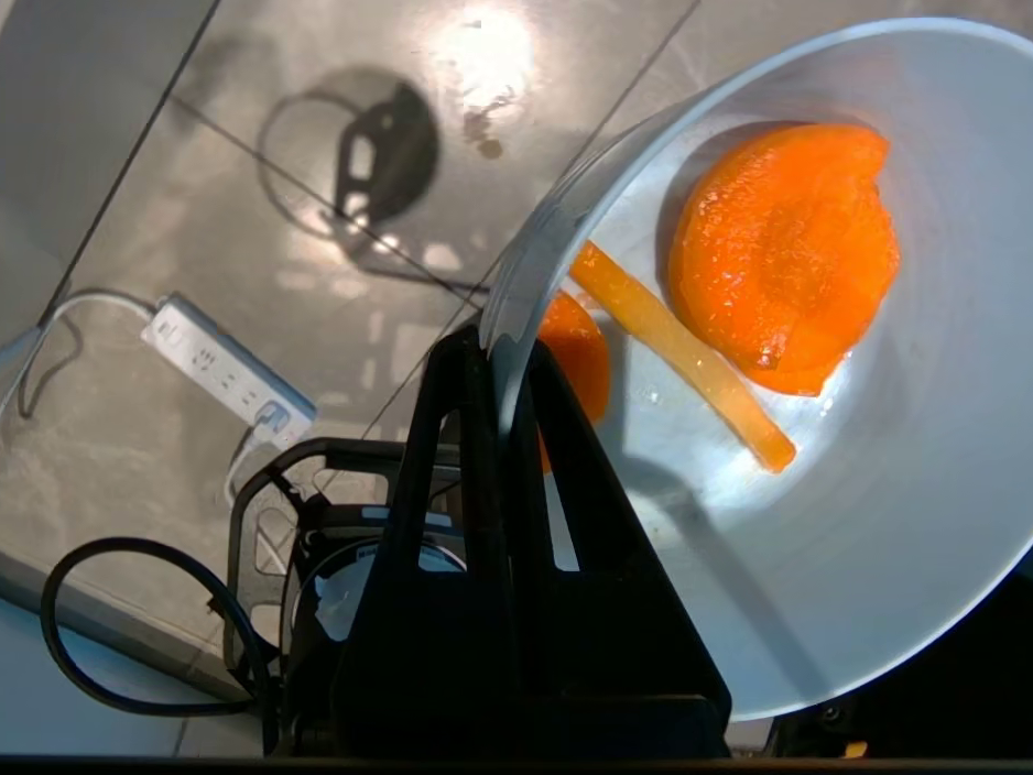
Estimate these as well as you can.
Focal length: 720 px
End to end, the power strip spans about 0.212 m.
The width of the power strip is 0.063 m.
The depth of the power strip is 0.799 m.
